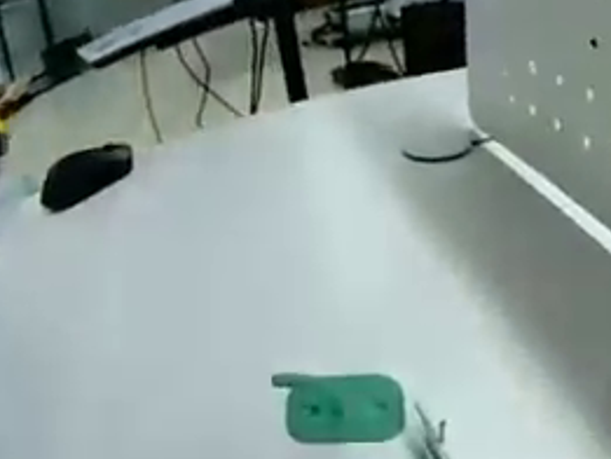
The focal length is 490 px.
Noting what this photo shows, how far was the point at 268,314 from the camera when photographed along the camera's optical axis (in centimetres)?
23.3

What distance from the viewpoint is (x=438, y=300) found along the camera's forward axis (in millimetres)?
213

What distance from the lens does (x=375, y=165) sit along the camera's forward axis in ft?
1.120

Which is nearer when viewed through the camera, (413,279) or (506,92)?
(413,279)

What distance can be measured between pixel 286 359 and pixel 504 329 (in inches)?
3.66

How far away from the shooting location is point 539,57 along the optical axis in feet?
0.770

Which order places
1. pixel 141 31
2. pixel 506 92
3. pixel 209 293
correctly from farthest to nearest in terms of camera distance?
pixel 141 31 → pixel 506 92 → pixel 209 293

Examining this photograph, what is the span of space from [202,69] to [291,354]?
4600mm

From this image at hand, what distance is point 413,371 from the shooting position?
18.4 cm

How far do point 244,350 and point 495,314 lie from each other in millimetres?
112

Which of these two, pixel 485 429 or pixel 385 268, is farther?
pixel 385 268

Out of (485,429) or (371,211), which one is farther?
(371,211)

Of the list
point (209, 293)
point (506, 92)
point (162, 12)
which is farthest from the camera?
point (162, 12)

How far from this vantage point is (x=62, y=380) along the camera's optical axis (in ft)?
0.756

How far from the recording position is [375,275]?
0.784 feet

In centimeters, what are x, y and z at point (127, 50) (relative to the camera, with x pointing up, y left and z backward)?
(20.9, 22.5, -54.2)

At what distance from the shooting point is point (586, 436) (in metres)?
0.136

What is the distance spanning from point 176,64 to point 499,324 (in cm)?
545.0

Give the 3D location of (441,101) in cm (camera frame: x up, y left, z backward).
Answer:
(11.6, -11.7, -42.4)

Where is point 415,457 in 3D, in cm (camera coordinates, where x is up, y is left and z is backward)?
(-7.7, -3.4, -15.1)

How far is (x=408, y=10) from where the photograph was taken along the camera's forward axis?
2446 mm

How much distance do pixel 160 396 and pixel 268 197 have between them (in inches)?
6.48

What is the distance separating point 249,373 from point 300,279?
6.2cm
